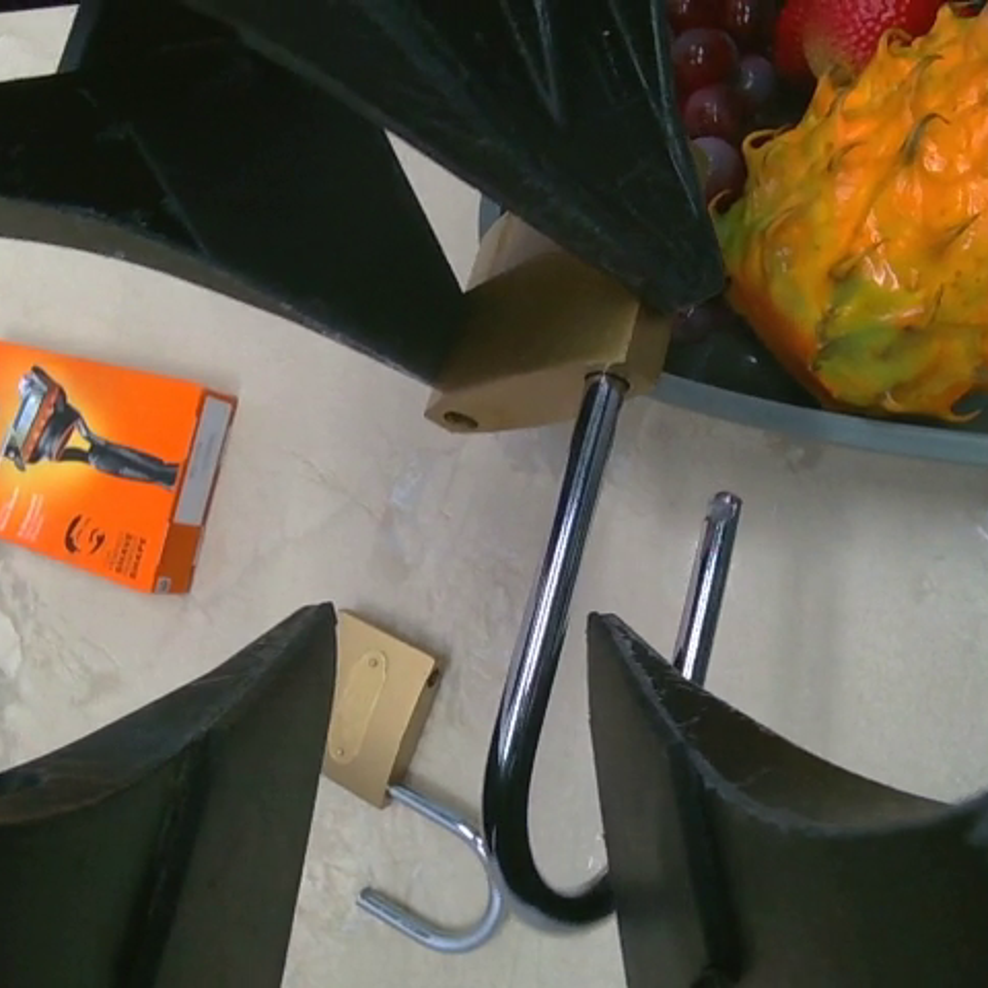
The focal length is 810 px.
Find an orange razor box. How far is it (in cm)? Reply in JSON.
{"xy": [77, 462], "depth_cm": 39.1}
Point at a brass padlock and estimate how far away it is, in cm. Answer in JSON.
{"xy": [390, 678], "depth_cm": 32.2}
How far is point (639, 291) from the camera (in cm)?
12.3
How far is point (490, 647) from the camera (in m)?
0.323
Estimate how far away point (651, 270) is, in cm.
11.9
